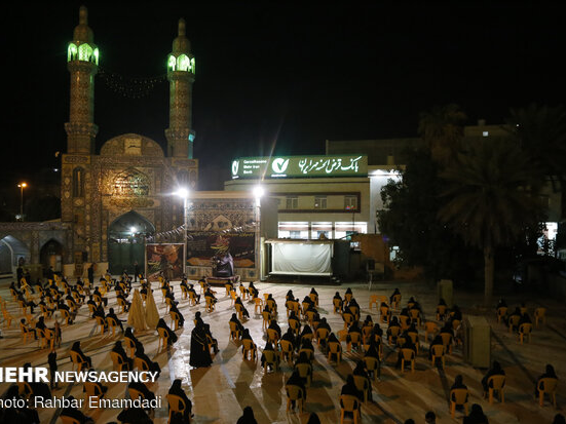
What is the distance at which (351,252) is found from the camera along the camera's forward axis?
30.3 metres

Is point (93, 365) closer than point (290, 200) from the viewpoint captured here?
Yes

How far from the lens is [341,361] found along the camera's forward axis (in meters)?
12.3

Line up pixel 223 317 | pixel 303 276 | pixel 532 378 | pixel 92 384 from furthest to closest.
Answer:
pixel 303 276 → pixel 223 317 → pixel 532 378 → pixel 92 384

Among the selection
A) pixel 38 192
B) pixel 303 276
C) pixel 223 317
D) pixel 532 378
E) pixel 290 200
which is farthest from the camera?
pixel 38 192

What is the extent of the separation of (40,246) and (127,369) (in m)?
22.6

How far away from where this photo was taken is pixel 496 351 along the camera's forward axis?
1335cm

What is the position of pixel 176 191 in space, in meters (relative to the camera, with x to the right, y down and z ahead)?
(-7.96, -1.53, 32.10)

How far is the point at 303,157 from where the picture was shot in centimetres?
4150

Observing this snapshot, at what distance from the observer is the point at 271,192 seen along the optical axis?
42220mm

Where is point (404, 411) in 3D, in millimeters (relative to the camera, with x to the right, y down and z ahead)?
(2538, 4172, 9012)

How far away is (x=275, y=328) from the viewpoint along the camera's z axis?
12570 mm

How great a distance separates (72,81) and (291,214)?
21.3 metres

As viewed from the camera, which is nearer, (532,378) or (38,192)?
(532,378)

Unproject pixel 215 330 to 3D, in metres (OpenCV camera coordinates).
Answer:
(-2.48, 4.32, 15.75)

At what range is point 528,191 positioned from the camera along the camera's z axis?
63.5 ft

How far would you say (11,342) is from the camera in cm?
1439

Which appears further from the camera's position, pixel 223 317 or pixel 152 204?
pixel 152 204

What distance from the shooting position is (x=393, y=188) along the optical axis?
26.8 metres

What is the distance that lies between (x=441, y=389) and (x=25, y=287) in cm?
2016

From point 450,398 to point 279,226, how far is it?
32972mm

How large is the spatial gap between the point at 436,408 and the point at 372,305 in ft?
36.7

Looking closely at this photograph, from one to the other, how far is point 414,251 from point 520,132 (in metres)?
9.55
